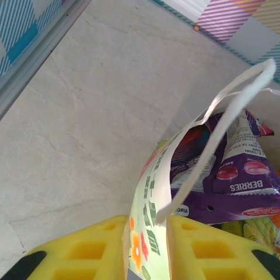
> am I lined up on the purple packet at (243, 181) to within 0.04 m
no
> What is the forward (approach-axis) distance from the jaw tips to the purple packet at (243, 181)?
3.1 in
